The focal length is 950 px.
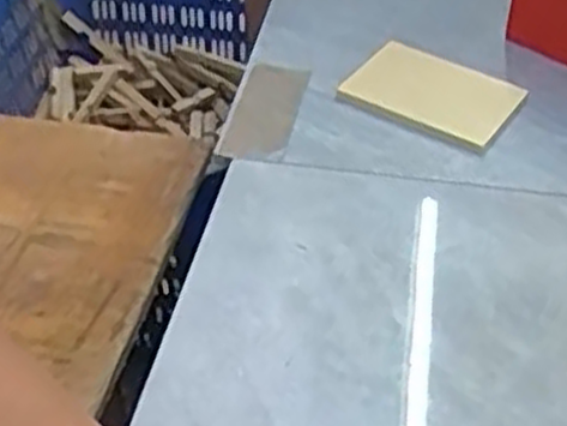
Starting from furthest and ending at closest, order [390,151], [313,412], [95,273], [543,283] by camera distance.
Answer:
[95,273], [390,151], [543,283], [313,412]

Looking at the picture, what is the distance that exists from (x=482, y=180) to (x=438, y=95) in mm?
77

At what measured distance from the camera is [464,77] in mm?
640

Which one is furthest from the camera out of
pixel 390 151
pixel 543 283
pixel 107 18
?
pixel 107 18

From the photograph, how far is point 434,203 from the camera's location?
54.7 centimetres

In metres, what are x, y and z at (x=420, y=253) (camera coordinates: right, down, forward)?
(0.074, 0.022, 0.514)

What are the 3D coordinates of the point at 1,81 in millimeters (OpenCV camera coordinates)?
(-425, -200, 1501)

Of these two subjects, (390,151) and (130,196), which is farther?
(130,196)

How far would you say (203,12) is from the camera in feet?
5.423

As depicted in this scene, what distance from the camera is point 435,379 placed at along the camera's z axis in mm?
447

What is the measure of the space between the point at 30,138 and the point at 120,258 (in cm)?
20.8

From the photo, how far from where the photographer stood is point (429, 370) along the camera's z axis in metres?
0.453

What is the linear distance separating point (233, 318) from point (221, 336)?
0.041ft

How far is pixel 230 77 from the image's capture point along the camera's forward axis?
1.667 meters

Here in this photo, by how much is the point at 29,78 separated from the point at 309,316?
1.198 m

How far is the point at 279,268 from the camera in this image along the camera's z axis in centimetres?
50.5

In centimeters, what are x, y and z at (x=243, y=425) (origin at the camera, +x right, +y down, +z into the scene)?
(-1.8, 9.6, 43.2)

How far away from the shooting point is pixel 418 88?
617 millimetres

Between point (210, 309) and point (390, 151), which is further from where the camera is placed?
point (390, 151)

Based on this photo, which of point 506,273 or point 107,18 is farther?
point 107,18

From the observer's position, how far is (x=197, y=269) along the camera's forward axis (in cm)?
50.1

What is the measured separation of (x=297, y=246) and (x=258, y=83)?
16.7 centimetres

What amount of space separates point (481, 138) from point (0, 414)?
1.223 ft
